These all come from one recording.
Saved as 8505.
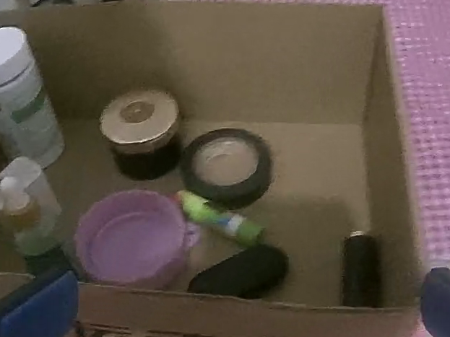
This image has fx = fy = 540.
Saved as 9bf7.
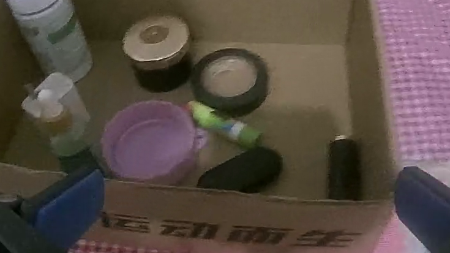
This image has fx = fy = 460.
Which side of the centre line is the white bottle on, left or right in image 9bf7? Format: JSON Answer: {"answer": "left"}
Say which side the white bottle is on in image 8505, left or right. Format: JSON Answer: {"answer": "left"}
